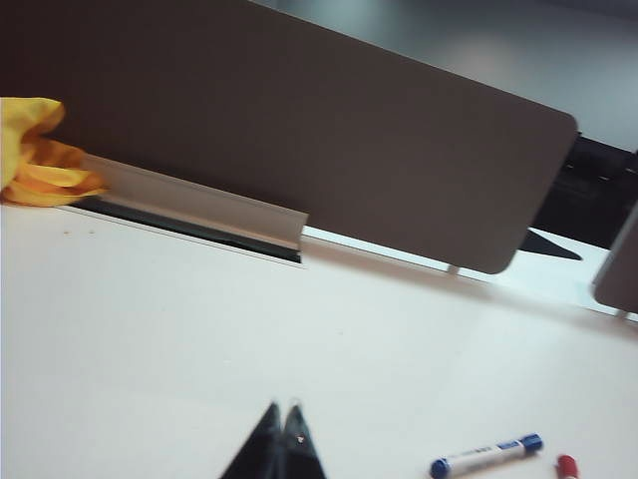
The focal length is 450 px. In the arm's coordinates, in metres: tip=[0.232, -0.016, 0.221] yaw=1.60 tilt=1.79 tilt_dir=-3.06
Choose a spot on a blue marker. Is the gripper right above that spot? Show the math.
Blue marker: pixel (484, 455)
Going straight down, the gripper lands: below the image
Offset right in the image ≈ 0.205 m
Offset up in the image ≈ 0.258 m
Image right, in the arm's axes = (cos(yaw), sin(yaw)) = (cos(1.60), sin(1.60)) = (-0.029, 1.000)
Image up, in the arm's axes = (-sin(yaw), cos(yaw)) = (-1.000, -0.029)
Move = offset right · image right + offset up · image up = 0.205 · (-0.029, 1.000) + 0.258 · (-1.000, -0.029) = (-0.264, 0.198) m
Goal = tip + move = (0.232, -0.016) + (-0.264, 0.198) = (-0.032, 0.182) m
Length of the move = √((-0.264)² + 0.198²) = 0.330 m
Lined up (within 0.02 m)? 0.330 ≥ 0.02, so no
